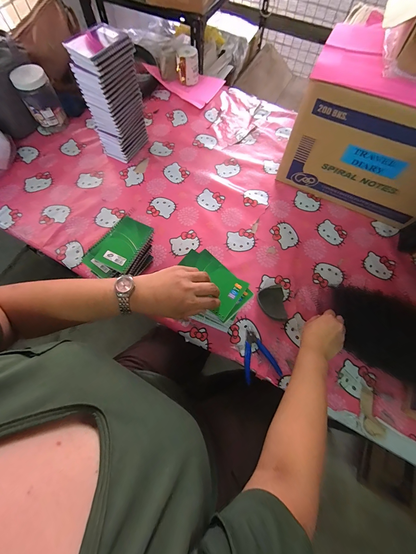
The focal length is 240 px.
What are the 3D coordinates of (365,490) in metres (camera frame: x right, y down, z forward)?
(0.721, 0.981, 1.091)

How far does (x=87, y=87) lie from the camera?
0.597 m

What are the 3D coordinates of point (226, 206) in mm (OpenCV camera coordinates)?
(57, -213, 723)

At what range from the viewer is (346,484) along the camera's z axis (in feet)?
3.809

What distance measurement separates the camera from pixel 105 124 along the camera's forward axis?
2.236 feet

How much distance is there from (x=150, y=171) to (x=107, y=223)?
22.5 cm

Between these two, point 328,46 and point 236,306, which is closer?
point 236,306

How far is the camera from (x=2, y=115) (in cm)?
74.3

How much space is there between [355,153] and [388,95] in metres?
0.122

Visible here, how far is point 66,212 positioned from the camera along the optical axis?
70.9 centimetres

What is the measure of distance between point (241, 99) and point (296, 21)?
0.937m

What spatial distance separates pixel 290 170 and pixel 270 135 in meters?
0.229

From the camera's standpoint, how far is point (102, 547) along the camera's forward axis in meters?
0.155

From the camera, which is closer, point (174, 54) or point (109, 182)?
point (109, 182)

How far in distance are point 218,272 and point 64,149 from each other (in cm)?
73.9

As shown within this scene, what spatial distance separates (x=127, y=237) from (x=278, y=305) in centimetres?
39.6

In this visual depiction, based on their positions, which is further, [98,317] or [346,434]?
[346,434]

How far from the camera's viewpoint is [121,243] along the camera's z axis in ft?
1.802

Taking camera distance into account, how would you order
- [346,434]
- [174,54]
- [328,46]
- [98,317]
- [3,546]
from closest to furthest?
1. [3,546]
2. [98,317]
3. [328,46]
4. [174,54]
5. [346,434]

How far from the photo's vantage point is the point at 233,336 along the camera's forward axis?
22.60 inches

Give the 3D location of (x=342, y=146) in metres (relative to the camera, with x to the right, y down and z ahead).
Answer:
(0.327, -0.319, 0.580)

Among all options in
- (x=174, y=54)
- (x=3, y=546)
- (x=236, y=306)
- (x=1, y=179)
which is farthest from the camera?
(x=174, y=54)

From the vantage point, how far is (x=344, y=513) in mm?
1082
